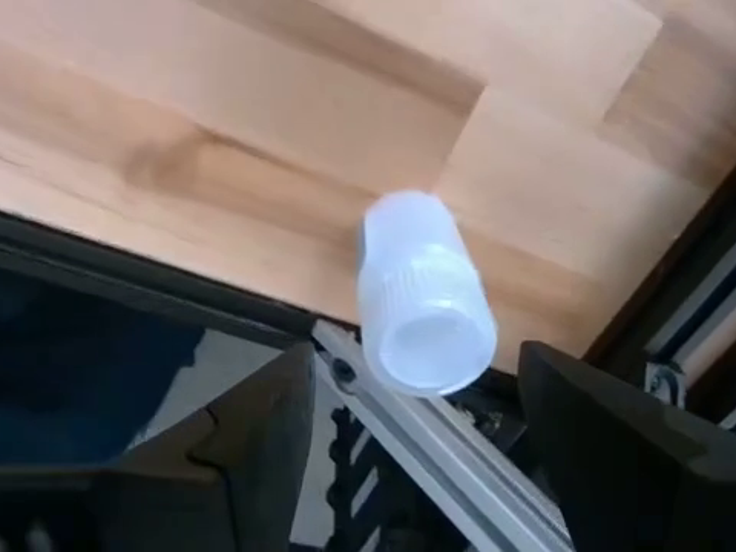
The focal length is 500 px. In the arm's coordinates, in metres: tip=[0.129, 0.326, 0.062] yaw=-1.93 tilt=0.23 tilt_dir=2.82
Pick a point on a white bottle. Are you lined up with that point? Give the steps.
White bottle: at (423, 292)
Where the gripper would land: (423, 330)
Gap right in the picture ≈ 0.001 m
Gap up in the picture ≈ 0.007 m
Picture right, in the arm's axes = (cos(yaw), sin(yaw)) = (cos(-1.93), sin(-1.93)) = (-0.352, -0.936)
Picture up, in the arm's axes = (-sin(yaw), cos(yaw)) = (0.936, -0.352)
Move = gap right · picture right + gap up · picture up = 0.001 · (-0.352, -0.936) + 0.007 · (0.936, -0.352) = (0.006, -0.003) m
Goal = tip + move = (0.129, 0.326) + (0.006, -0.003) = (0.135, 0.323) m
Distance to move = √(0.006² + (-0.003)²) = 0.007 m
Lined up (within 0.02 m)? 0.007 < 0.02, so yes
